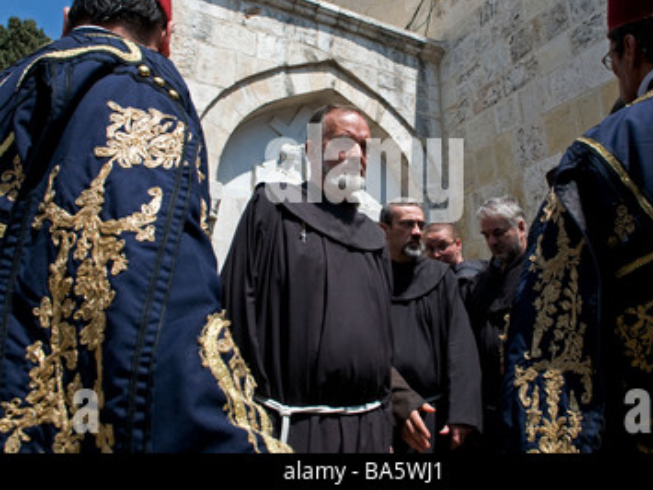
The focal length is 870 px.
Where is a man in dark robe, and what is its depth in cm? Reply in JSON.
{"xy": [317, 297], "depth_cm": 228.8}
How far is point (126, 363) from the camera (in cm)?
138.8
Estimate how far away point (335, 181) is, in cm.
253.5
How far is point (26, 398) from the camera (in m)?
1.417
